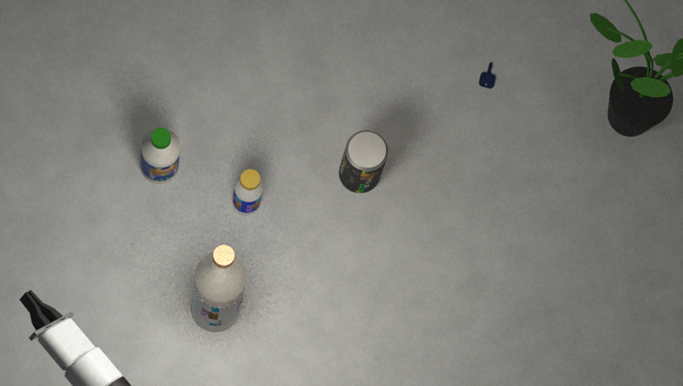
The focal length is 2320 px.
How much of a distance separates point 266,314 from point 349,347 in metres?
0.138

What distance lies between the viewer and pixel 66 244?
358.9cm

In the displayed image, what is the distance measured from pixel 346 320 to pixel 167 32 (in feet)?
1.801

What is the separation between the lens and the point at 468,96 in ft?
12.216

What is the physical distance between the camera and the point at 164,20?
3.715 m

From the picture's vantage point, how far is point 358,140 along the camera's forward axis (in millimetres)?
3554

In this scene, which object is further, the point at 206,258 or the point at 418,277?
the point at 418,277

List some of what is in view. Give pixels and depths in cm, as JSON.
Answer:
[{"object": "can", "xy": [363, 161], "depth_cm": 354.5}, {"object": "key", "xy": [487, 78], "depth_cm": 373.2}]

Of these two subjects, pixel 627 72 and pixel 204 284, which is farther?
pixel 627 72

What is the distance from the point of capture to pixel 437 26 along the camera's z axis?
3755 mm

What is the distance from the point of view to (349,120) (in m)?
3.693

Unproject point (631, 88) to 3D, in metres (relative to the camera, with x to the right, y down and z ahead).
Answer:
(0.455, -0.164, 3.654)

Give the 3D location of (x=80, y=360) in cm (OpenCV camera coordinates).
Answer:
(-36.3, 23.3, 322.8)

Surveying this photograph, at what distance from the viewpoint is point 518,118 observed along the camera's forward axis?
12.204 feet

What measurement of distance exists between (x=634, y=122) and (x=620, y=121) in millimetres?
25

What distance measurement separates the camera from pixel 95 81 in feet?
12.050

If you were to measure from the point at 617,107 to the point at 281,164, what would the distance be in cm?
53.5

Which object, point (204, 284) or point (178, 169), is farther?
point (178, 169)
